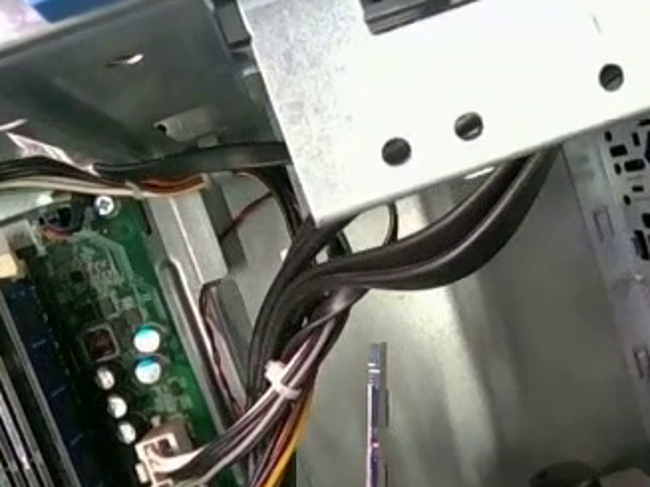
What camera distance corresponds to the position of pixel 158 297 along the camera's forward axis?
25.2cm

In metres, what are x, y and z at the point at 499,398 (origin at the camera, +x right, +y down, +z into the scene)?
(0.062, 0.055, 0.274)

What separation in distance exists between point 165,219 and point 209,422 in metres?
0.066

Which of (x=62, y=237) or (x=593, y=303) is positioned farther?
(x=593, y=303)

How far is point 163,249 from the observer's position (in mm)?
252

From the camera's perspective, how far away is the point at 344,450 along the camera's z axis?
0.905 ft

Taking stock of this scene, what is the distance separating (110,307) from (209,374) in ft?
0.124

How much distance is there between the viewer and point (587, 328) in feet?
0.893

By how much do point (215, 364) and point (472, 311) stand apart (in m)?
0.090

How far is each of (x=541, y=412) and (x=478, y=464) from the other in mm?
29

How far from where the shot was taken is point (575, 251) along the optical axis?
271 millimetres

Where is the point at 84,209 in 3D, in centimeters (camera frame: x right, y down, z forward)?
(-7.5, -1.0, 24.9)

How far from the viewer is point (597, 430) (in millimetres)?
275

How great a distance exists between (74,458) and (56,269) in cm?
5.9

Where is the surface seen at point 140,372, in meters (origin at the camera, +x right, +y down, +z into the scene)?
(-0.059, 0.041, 0.250)

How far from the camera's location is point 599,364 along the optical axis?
0.896 feet

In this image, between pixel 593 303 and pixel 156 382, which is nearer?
pixel 156 382

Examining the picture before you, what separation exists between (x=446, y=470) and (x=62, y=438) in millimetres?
132

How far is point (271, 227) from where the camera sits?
261mm

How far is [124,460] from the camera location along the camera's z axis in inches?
9.90

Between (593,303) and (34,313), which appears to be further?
(593,303)
